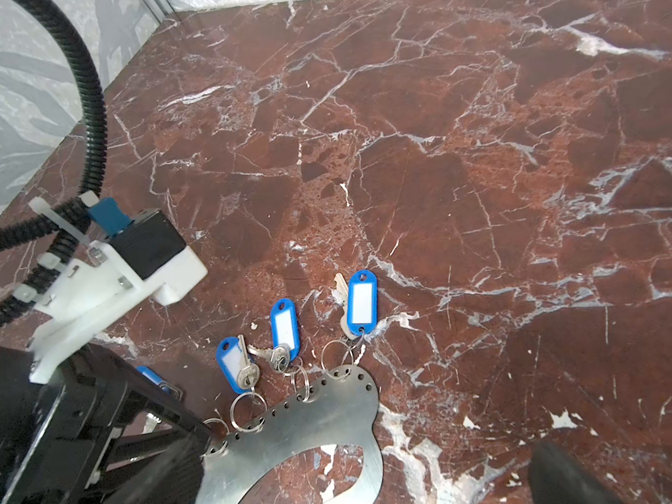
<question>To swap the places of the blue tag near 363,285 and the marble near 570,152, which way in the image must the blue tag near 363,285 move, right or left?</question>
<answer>right</answer>
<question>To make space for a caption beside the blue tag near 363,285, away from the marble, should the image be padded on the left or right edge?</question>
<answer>left</answer>
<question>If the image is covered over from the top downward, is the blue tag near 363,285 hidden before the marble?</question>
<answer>no</answer>
